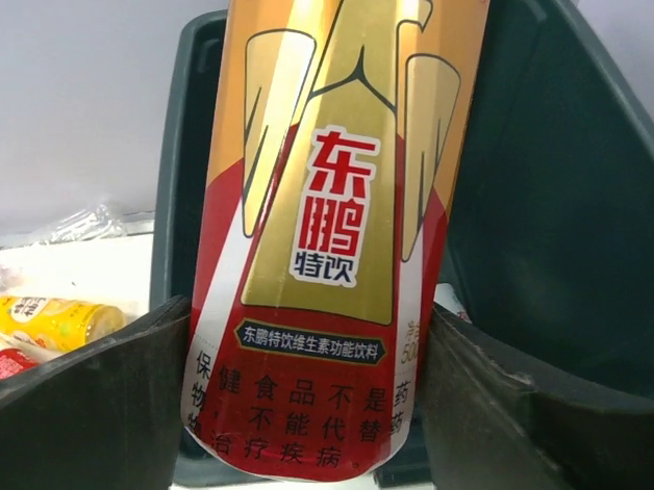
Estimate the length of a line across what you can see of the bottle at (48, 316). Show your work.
Actual size: about 5.9 cm
Edges: (46, 347), (50, 298)
Apparent size = sqrt((50 - 46)^2 + (347 - 298)^2) = 49 px
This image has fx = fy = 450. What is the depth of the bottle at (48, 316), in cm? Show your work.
Distance = focal length * actual size / apparent size = 450 * 5.9 / 49 = 54.2 cm
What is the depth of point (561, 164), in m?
0.312
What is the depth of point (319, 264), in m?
0.102
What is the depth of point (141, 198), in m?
0.647
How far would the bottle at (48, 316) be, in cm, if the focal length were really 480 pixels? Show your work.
Distance = focal length * actual size / apparent size = 480 * 5.9 / 49 = 57.8 cm
